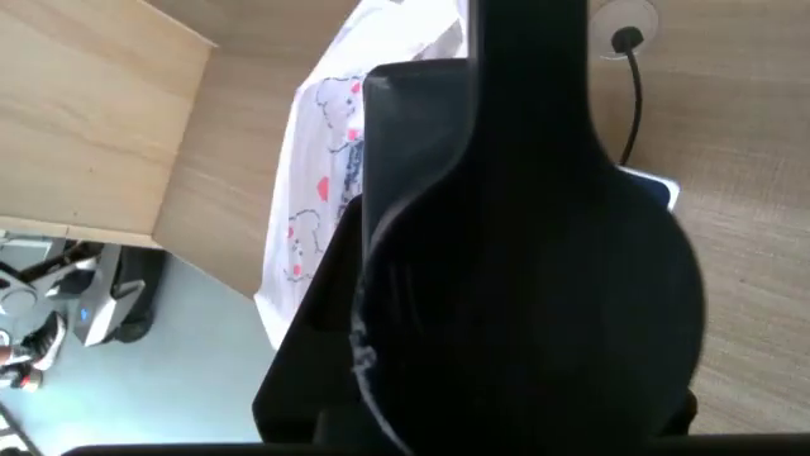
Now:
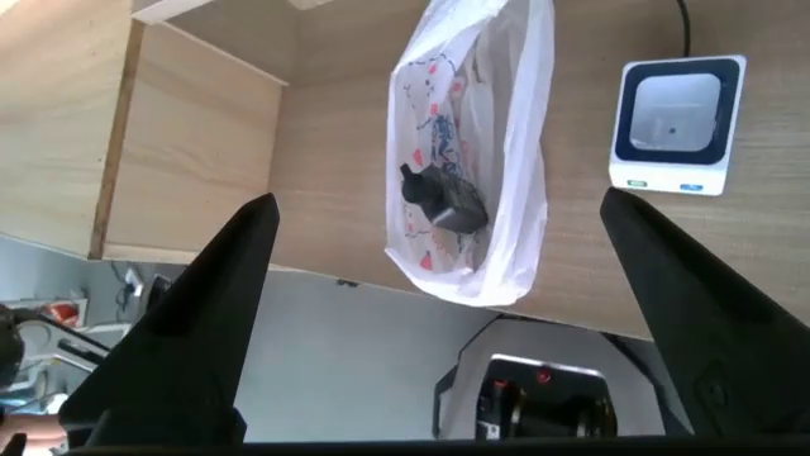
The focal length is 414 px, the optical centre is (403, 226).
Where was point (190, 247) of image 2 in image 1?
[61, 219]
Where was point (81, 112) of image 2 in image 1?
out of view
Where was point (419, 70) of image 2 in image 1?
[339, 87]
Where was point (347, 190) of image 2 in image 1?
[254, 191]
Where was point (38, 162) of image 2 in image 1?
out of view
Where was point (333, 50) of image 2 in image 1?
[273, 20]
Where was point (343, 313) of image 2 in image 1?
hidden
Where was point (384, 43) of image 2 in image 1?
[326, 30]
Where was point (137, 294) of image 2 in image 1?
hidden
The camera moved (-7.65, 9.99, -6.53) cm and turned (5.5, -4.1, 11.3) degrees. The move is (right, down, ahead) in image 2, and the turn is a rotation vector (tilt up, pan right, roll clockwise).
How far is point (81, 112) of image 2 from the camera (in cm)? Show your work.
Match in image 1: out of view, so can't triangulate
Depth by eye ≈ 62.1 cm
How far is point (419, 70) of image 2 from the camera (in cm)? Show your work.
Match in image 1: (339, 87)
Lens distortion: small
Corrected for the turn = (339, 87) rotated by (-5.5, 4.1, -11.3) degrees = (349, 143)
Parallax in y = 143 - 70 = 73 px
Pixels from centre = 143 - 226 = -83 px
Depth = (focal length · move down - pixels from centre · move ahead) / parallax = (414 · 9.99 - (-83) · (-6.53)) / 73 = (4135.86 - 541.99) / 73 = 3593.87 / 73 = 49.2 cm
